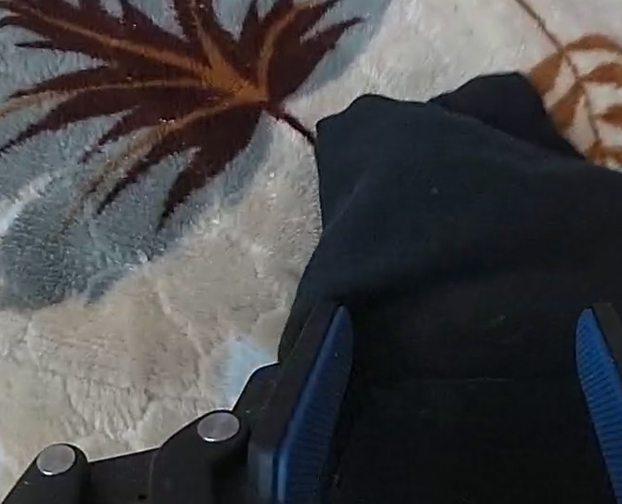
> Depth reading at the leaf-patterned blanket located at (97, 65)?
It's roughly 0.153 m from the lens.
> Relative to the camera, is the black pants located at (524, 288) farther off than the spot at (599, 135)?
Nope
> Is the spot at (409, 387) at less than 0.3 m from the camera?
Yep
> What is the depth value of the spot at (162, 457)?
The spot at (162, 457) sits about 0.078 m away.
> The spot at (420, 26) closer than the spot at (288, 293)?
Nope
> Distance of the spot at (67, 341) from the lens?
It's about 0.130 m away.
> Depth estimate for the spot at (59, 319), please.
0.131 m, roughly.
